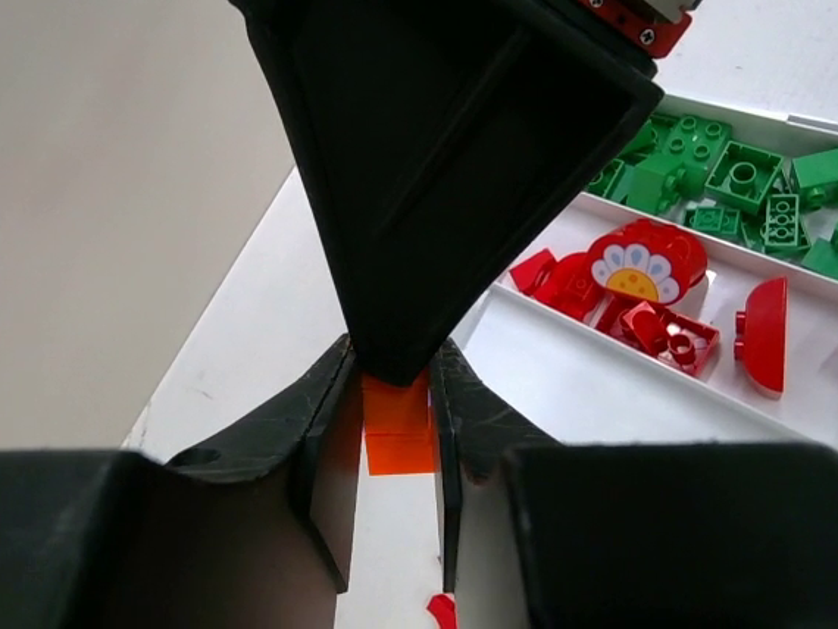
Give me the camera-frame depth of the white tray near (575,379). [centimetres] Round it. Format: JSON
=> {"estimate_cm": 38}
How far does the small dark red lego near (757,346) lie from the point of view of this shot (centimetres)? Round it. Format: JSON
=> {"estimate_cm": 31}
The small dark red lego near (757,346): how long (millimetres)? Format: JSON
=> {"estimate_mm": 57}
